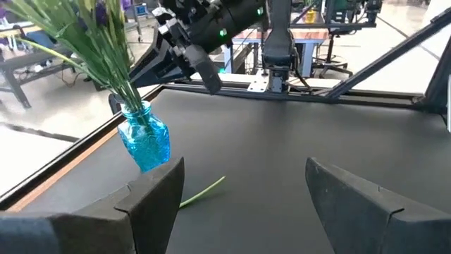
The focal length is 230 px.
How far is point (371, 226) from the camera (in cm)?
6.6
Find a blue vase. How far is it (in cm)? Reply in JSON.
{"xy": [143, 130], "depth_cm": 37.8}
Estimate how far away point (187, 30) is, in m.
0.284
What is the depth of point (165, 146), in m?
0.410
